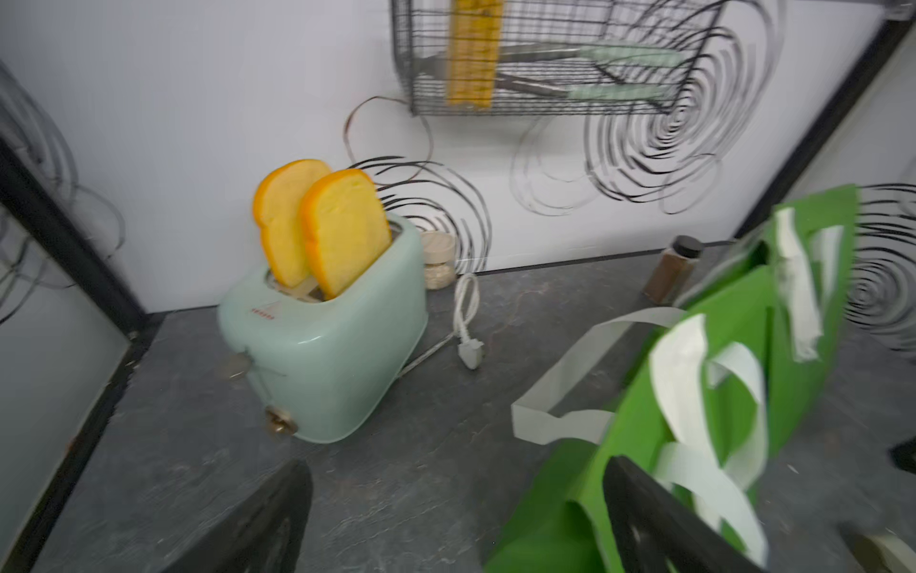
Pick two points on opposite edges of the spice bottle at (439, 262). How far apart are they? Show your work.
Actual size: about 8.9 cm
Edges: (436, 231), (442, 287)
Size in pixels = sqrt((442 - 436)^2 + (287 - 231)^2) = 56 px
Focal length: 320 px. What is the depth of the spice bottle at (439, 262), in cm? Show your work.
Distance = focal length * actual size / size in pixels = 320 * 8.9 / 56 = 50.9 cm
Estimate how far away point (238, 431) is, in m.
0.37
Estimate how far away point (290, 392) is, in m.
0.29
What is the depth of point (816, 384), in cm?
37.3
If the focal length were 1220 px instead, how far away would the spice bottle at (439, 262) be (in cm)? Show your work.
Distance = focal length * actual size / size in pixels = 1220 * 8.9 / 56 = 193.9 cm
